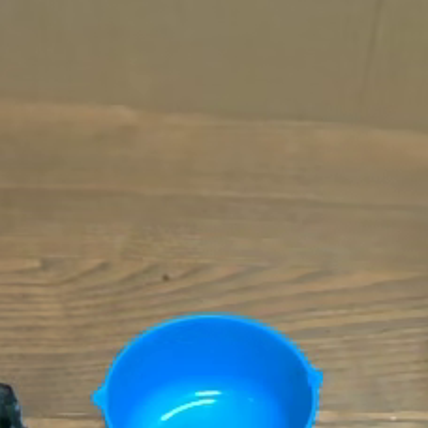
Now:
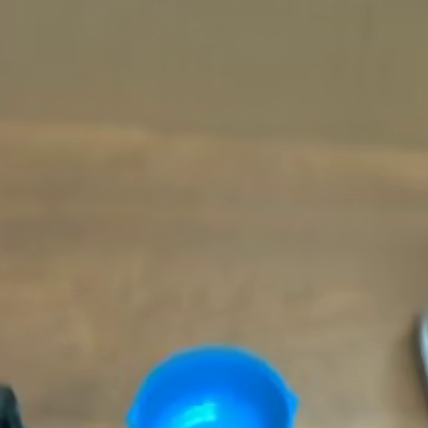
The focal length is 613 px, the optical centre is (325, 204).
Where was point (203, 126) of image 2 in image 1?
[202, 109]
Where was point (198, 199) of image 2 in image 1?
[195, 177]
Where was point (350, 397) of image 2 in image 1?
[382, 382]
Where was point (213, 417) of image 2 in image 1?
[211, 400]
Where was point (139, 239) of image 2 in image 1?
[127, 214]
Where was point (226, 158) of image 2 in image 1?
[227, 139]
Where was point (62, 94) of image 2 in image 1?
[46, 73]
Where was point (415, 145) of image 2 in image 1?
out of view
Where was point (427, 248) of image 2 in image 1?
out of view
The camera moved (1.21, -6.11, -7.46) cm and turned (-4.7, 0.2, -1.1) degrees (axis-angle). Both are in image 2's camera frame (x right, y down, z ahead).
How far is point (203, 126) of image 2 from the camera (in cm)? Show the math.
Match in image 1: (202, 109)
Lens distortion: small
With the camera's turn undone = (202, 109) rotated by (4.7, -0.2, 1.1) degrees = (200, 54)
Parallax in y = 54 - 126 = -72 px
Pixels from centre = 54 - 204 = -150 px
Depth = (focal length * move down - pixels from centre * move ahead) / parallax = (613 * (-6.11) - (-150) * (-7.46)) / (-72) = (-3745.43 - 1119) / (-72) = -4864.43 / (-72) = 67.6 cm
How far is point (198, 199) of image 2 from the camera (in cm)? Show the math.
Match in image 1: (195, 177)
Lens distortion: small
With the camera's turn undone = (195, 177) rotated by (4.7, -0.2, 1.1) degrees = (193, 124)
Parallax in y = 124 - 199 = -75 px
Pixels from centre = 124 - 204 = -80 px
Depth = (focal length * move down - pixels from centre * move ahead) / parallax = (613 * (-6.11) - (-80) * (-7.46)) / (-75) = (-3745.43 - 596.8) / (-75) = -4342.23 / (-75) = 57.9 cm
